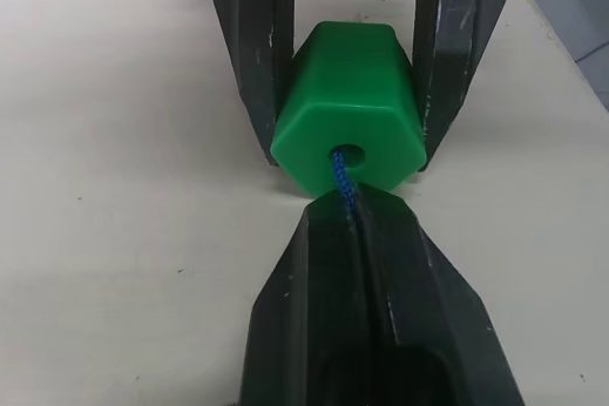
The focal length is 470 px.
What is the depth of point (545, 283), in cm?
9.5
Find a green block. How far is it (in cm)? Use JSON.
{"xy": [351, 102], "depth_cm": 8.6}
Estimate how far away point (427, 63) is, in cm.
9.2
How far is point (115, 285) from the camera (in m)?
0.093
